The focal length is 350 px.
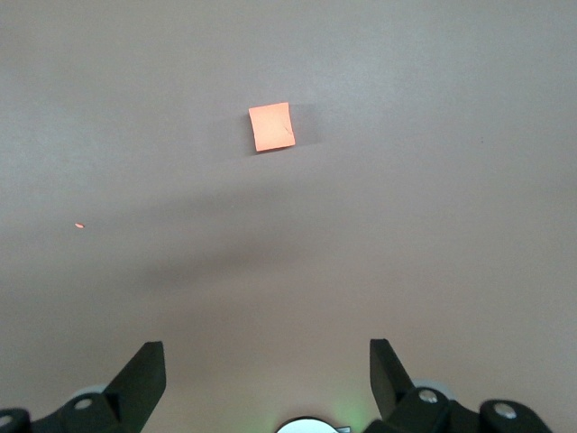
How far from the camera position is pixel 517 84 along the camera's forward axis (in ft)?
1.797

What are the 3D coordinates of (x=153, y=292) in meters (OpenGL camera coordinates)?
(-0.250, -0.137, -0.635)

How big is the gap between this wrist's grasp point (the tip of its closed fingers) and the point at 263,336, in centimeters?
51.7

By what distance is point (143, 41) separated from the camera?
0.535 metres

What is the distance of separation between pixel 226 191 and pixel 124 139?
0.186 metres

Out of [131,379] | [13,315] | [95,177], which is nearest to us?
[131,379]

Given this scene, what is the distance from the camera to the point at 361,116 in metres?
0.563

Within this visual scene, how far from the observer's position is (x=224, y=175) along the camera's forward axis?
1.921 ft

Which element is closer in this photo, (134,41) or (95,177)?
(134,41)

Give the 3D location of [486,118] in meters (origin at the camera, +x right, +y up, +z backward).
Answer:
(0.317, 0.161, -0.561)

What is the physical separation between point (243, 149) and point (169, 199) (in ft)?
0.510

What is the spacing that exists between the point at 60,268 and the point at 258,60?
1.650ft

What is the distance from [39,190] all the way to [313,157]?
47.1cm

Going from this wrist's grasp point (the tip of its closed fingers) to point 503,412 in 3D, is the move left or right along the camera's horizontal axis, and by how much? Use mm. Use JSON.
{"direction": "right", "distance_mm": 68}

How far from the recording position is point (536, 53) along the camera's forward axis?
21.12 inches

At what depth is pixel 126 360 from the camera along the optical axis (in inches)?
26.19

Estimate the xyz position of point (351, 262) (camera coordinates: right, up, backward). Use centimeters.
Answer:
(10.7, -8.0, -62.0)

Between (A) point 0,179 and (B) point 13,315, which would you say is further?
(B) point 13,315

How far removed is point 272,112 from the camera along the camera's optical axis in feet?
1.675

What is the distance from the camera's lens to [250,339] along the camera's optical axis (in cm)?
65.5

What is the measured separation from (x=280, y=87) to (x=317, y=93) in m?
0.059

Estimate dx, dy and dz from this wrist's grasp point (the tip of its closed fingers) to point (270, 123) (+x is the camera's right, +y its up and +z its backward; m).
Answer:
(-0.020, 0.199, -0.350)

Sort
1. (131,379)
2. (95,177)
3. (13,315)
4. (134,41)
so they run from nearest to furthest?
(131,379) → (134,41) → (95,177) → (13,315)

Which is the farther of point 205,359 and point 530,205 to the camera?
point 205,359

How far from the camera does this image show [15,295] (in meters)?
0.638

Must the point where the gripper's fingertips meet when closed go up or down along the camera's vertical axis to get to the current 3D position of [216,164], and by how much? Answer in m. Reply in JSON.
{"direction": "up", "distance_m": 0.148}

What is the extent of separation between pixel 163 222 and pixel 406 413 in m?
0.569
